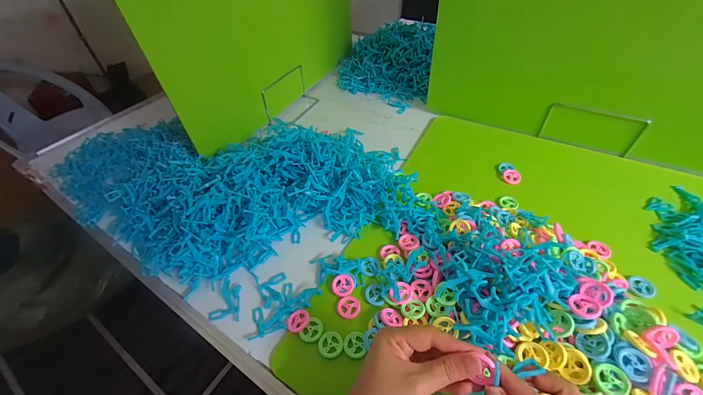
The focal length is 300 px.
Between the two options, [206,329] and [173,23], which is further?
[173,23]

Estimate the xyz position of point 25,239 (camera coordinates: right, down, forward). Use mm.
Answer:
(-703, 91, 649)

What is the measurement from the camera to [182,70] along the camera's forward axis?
0.507 metres

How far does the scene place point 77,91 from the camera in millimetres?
1132

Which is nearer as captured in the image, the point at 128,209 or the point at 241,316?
the point at 241,316

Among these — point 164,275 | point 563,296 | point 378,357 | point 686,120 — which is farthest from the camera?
point 686,120

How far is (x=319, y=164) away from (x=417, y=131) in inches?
9.88

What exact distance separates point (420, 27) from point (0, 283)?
1190 millimetres

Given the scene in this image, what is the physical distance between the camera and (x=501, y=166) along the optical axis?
0.543 meters

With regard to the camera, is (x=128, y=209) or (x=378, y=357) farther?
(x=128, y=209)

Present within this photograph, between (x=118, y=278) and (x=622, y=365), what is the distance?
1088 millimetres

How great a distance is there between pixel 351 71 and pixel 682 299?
2.385 ft

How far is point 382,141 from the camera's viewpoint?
620 millimetres

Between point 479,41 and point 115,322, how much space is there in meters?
1.224

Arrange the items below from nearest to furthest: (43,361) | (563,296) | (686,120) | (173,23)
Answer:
(563,296) → (173,23) → (686,120) → (43,361)

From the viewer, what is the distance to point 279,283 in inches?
16.68

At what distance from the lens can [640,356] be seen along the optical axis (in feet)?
0.995

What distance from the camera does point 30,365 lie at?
2.426 ft

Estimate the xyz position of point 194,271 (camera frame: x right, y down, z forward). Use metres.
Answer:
(-0.216, 0.102, 0.414)

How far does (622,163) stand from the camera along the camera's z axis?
54.2 centimetres

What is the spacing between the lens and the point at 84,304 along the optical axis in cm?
83.0

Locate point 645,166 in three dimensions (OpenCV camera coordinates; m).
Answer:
(0.511, -0.055, 0.524)

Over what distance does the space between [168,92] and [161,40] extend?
76mm
